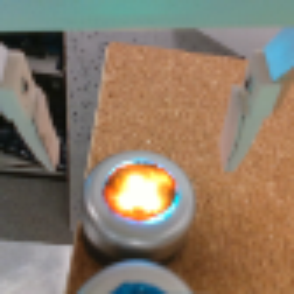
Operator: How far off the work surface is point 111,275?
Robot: 1.6 inches
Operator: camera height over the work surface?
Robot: 8.4 inches
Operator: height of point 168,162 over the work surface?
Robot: 1.6 inches
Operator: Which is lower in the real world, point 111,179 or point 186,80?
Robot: point 186,80
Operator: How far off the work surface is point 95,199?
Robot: 1.6 inches
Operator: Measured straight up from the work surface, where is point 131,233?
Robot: 1.5 inches
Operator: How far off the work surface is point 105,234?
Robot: 1.4 inches
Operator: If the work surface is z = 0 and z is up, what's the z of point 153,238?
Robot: 1.5 inches
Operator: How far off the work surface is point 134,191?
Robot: 1.7 inches
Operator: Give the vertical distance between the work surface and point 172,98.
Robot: 0.0 inches
